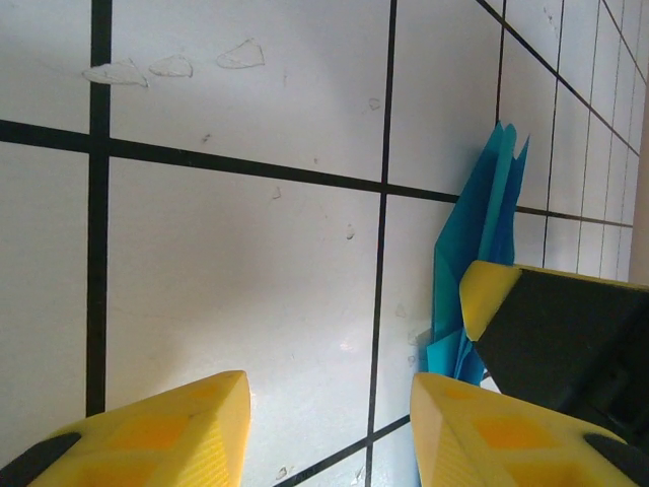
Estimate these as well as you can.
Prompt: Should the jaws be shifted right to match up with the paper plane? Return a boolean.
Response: True

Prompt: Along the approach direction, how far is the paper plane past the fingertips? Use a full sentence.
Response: The forward distance from the fingertips along the gripper's axis to the paper plane is 0.115 m.

